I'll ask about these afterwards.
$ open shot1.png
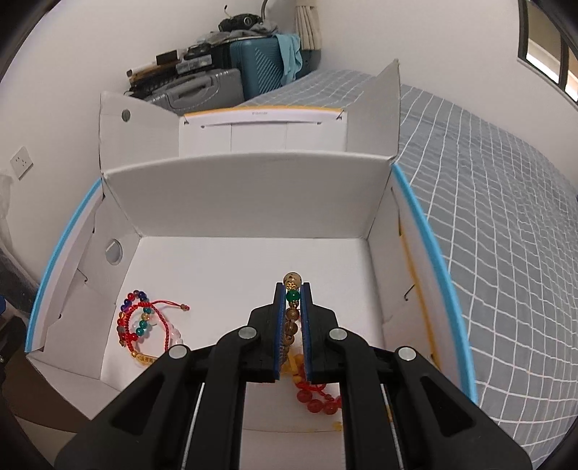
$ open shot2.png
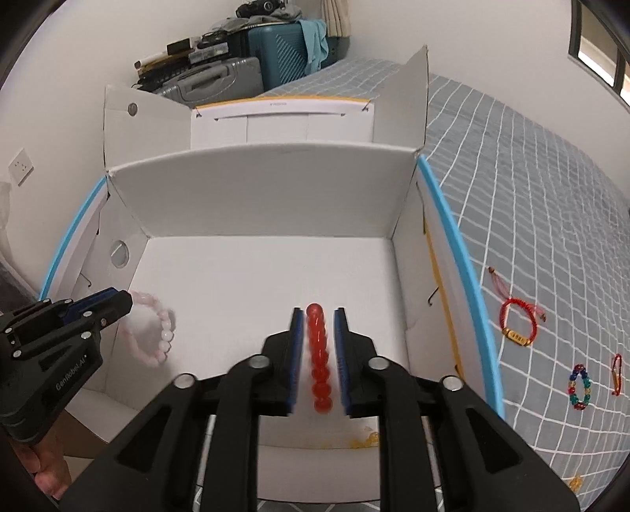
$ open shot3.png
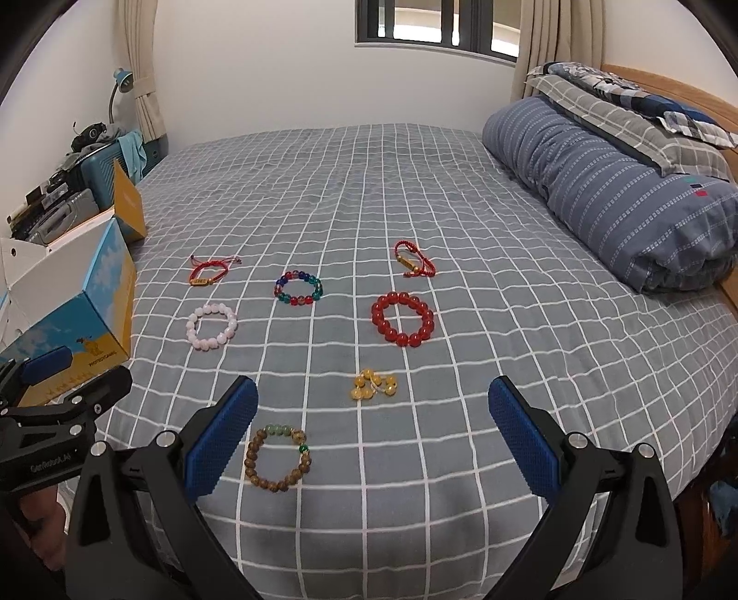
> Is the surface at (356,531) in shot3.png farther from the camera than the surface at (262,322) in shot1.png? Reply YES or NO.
YES
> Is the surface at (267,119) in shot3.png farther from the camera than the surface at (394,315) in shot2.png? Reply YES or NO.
YES
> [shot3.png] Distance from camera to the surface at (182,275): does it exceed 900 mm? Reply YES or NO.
NO
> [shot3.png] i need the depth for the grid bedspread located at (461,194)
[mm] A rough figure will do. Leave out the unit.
646
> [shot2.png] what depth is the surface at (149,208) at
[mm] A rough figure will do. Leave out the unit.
234
